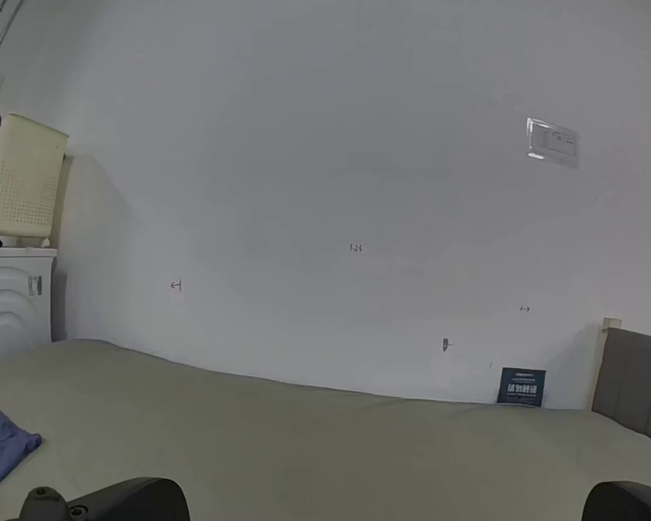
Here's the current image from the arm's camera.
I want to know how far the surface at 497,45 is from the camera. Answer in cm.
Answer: about 112.7 cm
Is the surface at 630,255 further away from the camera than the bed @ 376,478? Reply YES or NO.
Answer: YES
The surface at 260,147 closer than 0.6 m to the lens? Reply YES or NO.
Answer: NO
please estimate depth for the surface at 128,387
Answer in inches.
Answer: about 33.2 in
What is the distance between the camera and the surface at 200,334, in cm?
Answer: about 120.3 cm
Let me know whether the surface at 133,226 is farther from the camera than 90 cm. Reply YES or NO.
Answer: YES
